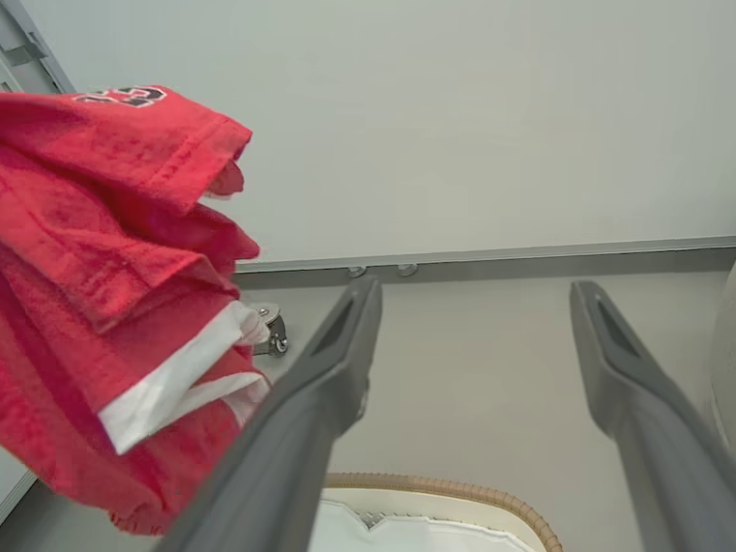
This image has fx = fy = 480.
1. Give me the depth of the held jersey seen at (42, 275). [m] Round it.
0.20 m.
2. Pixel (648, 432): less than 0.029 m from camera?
No.
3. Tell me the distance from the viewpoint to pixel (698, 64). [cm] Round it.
48 cm.
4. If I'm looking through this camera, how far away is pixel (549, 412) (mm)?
587 mm.
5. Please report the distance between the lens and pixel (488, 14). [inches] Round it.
21 in.
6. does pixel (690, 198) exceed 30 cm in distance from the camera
Yes.
